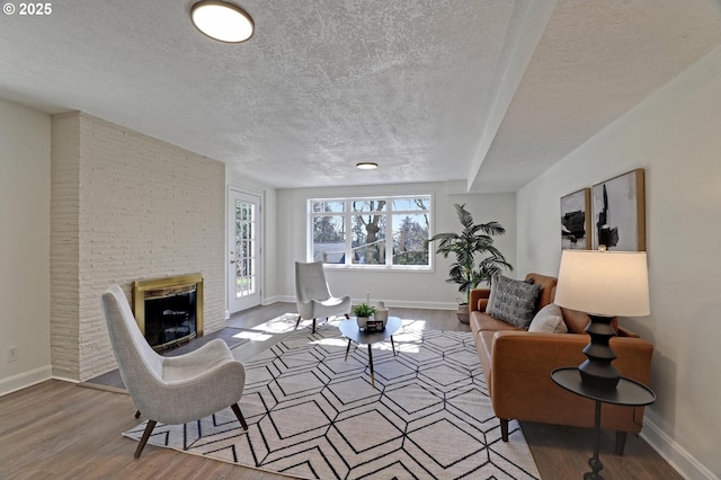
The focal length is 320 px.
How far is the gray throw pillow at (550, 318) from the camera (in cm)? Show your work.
Opposite edges: (528, 328), (567, 328)
Actual size ≈ 28.6 cm
Apparent size = 567 − 528 = 39 px
Depth = focal length × actual size / apparent size = 320 × 28.6 / 39 = 234.7 cm
